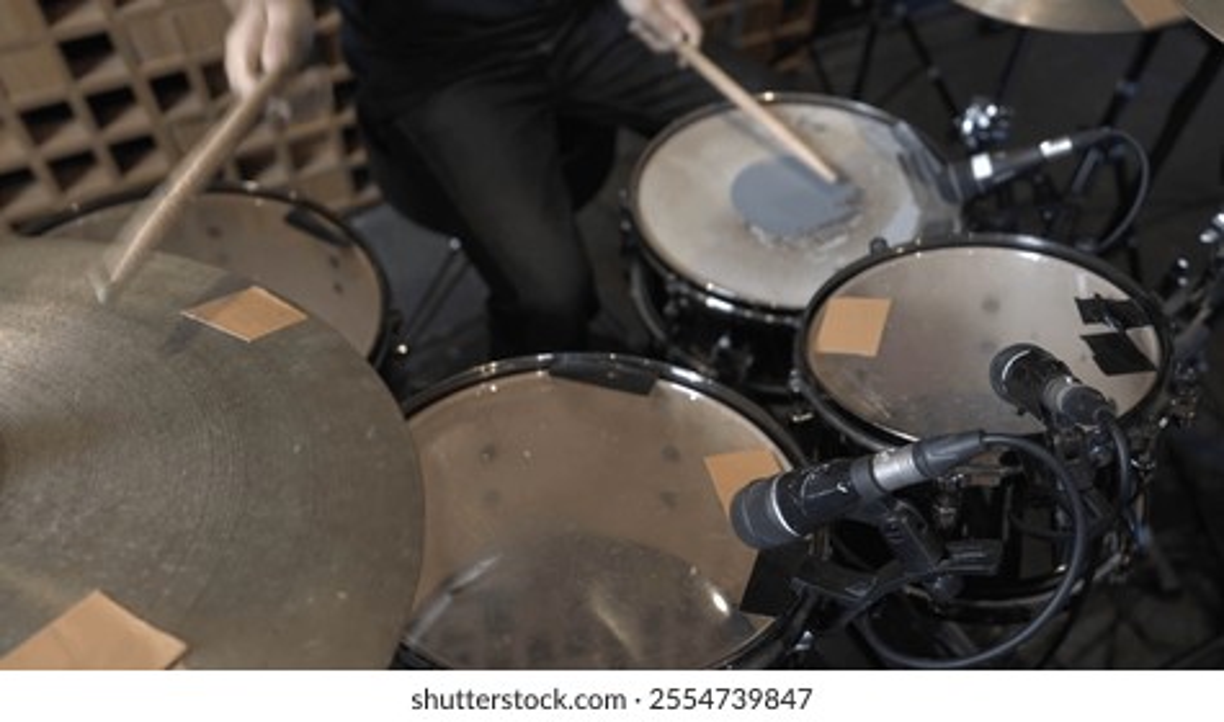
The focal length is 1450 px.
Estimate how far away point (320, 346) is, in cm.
119.6
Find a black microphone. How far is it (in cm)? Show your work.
Position in the image: (841, 488)
Opposite edges: (733, 524), (983, 442)
Apparent size = √((983 - 733)² + (524 - 442)²) = 263 px
True size ≈ 20.6 cm
Distance from the camera = focal length · true size / apparent size = 1450 · 20.6 / 263 = 113.6 cm
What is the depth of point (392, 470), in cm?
111.5
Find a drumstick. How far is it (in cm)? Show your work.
Position in the image: (176, 192)
Opposite edges: (96, 292), (277, 73)
Apparent size = √((277 - 96)² + (292 - 73)²) = 284 px
True size ≈ 24.4 cm
Distance from the camera = focal length · true size / apparent size = 1450 · 24.4 / 284 = 124.6 cm
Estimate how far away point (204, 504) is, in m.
1.08
